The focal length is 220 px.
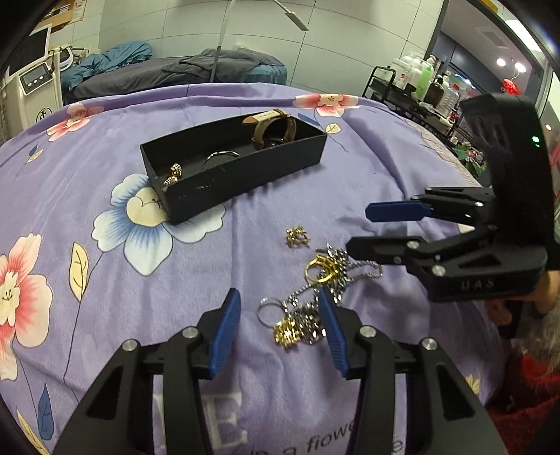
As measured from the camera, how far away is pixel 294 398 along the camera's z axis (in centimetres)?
10.0

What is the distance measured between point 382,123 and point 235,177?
288 mm

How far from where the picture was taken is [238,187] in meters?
0.197

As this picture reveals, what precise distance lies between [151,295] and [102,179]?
0.182 metres

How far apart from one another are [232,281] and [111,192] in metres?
0.178

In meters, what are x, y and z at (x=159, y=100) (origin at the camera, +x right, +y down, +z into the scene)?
(-0.255, -0.288, 0.328)

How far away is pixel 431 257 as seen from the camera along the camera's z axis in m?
0.097

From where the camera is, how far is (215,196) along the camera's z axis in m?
0.182

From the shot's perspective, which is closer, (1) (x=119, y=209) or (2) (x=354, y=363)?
(2) (x=354, y=363)

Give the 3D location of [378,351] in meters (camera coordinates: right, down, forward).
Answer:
(0.036, 0.042, 0.064)

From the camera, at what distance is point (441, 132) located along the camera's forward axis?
0.627m

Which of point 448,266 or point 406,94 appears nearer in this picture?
point 448,266

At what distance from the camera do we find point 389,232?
0.194 meters

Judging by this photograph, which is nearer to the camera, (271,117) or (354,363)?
(354,363)

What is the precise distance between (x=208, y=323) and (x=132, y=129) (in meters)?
0.360

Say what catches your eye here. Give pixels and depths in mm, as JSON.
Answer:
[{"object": "purple sheet", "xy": [209, 265], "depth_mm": 151}]

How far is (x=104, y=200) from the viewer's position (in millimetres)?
171

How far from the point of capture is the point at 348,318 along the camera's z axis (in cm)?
9.0
